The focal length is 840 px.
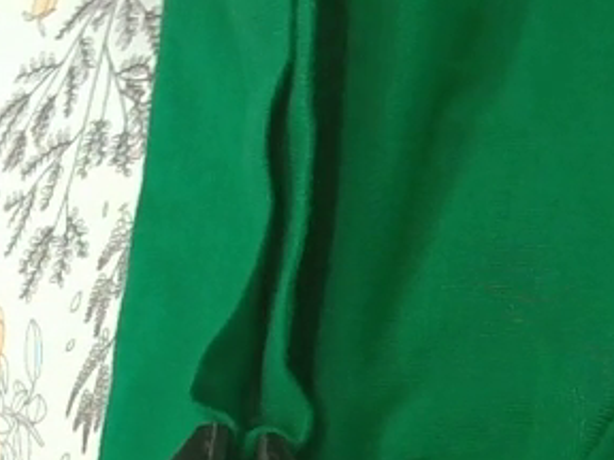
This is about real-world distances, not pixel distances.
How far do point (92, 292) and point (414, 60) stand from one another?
121 mm

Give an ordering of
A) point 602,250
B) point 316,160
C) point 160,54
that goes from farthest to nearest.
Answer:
point 160,54 > point 316,160 > point 602,250

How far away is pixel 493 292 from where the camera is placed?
0.509 ft

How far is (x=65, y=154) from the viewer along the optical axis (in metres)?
0.269

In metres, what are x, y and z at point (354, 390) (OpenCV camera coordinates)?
(0.009, 0.032, 0.165)

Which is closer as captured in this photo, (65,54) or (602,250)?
(602,250)

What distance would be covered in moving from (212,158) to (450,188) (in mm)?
73

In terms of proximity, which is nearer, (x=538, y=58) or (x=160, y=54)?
(x=538, y=58)

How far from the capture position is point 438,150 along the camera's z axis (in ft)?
0.566

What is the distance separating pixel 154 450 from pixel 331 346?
0.064m

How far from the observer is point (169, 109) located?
0.233 meters

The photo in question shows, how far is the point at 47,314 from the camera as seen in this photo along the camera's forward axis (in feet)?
0.836

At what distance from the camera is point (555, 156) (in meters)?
0.157

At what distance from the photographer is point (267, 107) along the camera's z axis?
19.1cm

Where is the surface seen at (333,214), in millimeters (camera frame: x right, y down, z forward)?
(5, -3, 180)

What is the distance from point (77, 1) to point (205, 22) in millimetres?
74

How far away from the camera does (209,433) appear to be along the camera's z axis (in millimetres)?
135

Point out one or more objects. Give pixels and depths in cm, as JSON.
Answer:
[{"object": "green cloth", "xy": [540, 209], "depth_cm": 15.5}]
